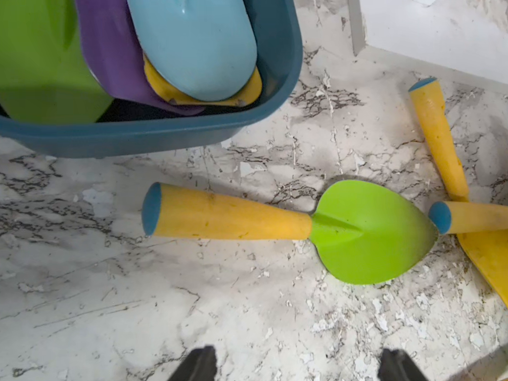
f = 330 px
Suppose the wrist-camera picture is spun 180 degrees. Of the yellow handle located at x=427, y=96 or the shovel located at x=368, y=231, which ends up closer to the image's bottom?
the yellow handle

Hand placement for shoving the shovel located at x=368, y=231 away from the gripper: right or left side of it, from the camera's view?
left

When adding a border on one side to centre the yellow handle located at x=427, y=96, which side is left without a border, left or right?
left

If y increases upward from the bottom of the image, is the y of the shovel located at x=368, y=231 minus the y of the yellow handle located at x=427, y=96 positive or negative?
negative

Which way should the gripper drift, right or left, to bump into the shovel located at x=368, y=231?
right

